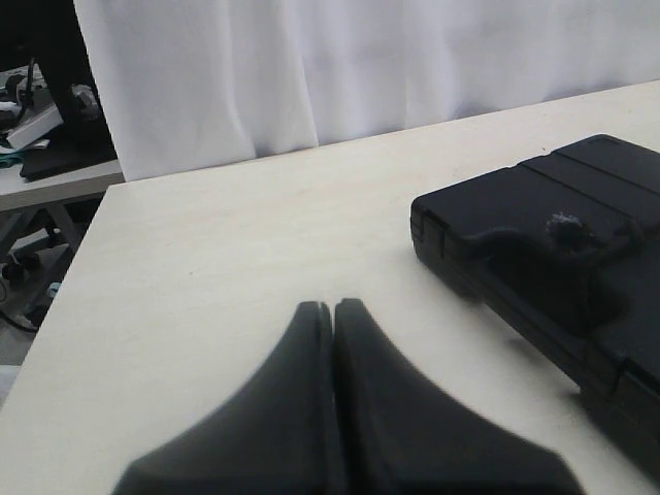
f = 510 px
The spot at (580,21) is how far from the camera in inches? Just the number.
26.1
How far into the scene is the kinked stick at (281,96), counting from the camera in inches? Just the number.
not in frame
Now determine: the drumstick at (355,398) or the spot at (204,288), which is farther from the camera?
no drumstick in view
